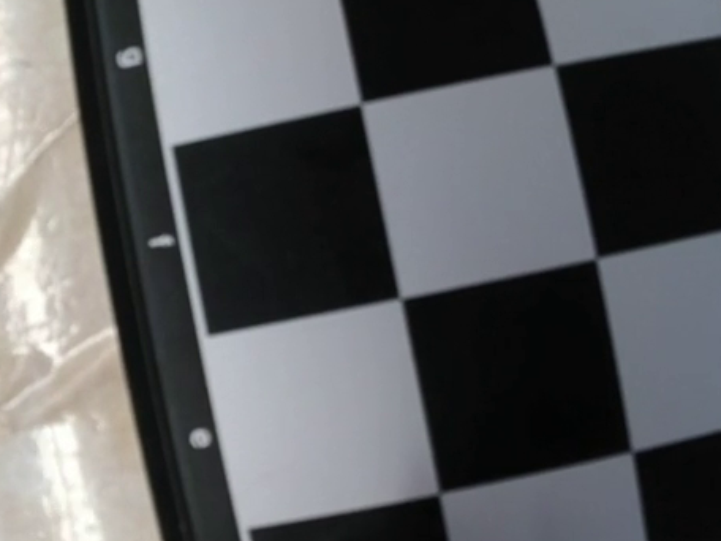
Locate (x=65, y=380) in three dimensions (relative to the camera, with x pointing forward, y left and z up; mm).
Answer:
(145, 55, -21)

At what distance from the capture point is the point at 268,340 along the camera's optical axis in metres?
0.13

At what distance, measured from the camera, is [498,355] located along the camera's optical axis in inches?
4.95

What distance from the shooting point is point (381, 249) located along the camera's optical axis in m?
0.13

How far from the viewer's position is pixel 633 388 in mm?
125

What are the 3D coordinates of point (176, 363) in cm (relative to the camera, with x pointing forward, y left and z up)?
(12.8, 3.0, -1.5)

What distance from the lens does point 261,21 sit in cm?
12.7

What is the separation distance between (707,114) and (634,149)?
1.4 centimetres

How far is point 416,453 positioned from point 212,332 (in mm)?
38

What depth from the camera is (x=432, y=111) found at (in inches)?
4.97

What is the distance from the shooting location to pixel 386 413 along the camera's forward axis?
0.415 ft

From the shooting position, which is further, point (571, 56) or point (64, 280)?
point (64, 280)

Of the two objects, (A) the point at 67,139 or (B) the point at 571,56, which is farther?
(A) the point at 67,139

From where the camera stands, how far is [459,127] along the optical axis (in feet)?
0.41

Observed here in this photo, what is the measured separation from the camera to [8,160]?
0.478 feet

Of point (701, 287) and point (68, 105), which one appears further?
point (68, 105)

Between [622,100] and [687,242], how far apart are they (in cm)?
2.5

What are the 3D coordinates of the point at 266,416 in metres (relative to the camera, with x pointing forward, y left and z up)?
(0.127, 0.015, -0.023)

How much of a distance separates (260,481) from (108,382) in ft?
0.12
